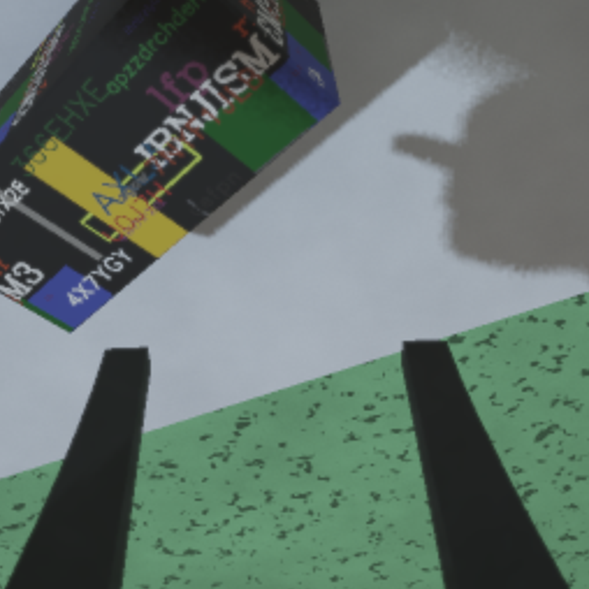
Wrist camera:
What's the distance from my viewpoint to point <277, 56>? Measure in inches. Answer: approximately 5.1 in
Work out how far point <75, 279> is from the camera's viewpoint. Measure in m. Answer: approximately 0.162 m
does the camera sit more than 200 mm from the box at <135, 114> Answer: nope
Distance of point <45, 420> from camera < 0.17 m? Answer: nope
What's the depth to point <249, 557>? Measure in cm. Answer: approximately 34.7 cm
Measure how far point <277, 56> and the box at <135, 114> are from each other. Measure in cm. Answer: approximately 2.8 cm
